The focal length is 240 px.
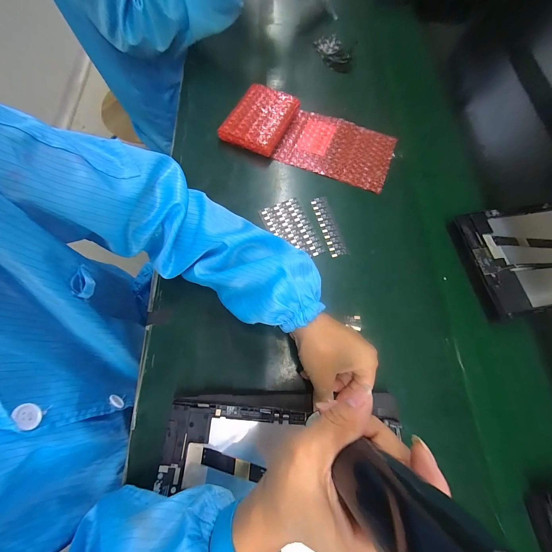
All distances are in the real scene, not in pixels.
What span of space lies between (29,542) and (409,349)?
15.96 inches

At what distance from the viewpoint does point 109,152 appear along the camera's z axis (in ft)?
0.77

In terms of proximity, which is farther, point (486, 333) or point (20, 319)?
point (486, 333)

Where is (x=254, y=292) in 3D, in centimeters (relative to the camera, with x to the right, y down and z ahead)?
(-2.2, 1.7, 24.1)

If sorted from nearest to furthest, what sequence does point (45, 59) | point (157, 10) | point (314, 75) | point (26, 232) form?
point (26, 232) < point (157, 10) < point (314, 75) < point (45, 59)

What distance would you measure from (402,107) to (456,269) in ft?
3.49

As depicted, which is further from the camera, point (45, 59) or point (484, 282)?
point (45, 59)

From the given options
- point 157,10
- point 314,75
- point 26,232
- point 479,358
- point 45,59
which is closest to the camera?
point 26,232

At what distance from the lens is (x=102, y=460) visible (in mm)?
263

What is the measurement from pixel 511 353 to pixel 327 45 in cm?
63.1

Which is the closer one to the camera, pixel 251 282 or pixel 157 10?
pixel 251 282

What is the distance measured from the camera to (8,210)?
0.522ft

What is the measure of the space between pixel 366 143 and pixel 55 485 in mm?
580

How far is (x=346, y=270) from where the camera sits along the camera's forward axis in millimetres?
326

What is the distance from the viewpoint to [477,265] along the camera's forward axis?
318 millimetres

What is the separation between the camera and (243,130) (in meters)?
0.38

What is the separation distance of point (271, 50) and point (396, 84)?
63.3cm

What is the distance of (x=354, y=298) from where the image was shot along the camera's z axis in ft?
1.03

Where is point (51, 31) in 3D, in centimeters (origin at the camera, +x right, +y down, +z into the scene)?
(-52.0, -56.6, 54.5)

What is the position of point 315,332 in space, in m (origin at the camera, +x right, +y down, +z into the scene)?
(0.037, 0.053, 0.221)

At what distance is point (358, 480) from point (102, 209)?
26.6cm

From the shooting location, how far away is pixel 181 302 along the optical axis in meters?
0.32

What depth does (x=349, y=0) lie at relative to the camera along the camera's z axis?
555 mm
